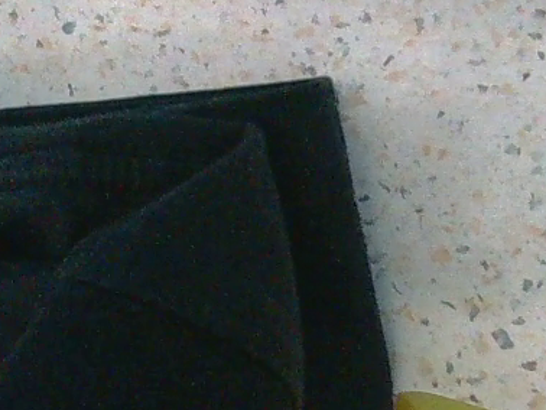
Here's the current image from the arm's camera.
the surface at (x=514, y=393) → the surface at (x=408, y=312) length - 0.028 metres.
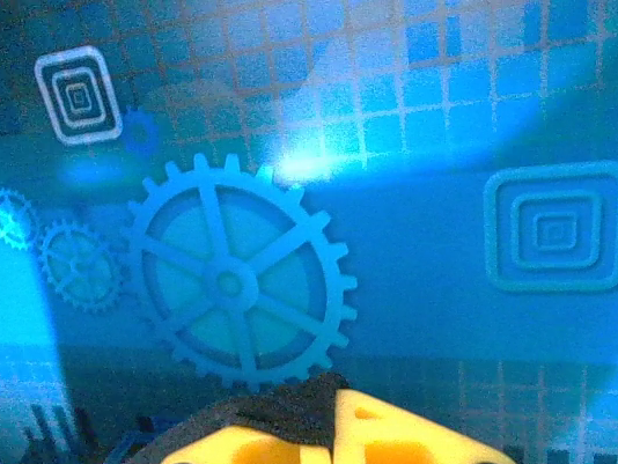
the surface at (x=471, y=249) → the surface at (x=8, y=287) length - 0.594 metres.
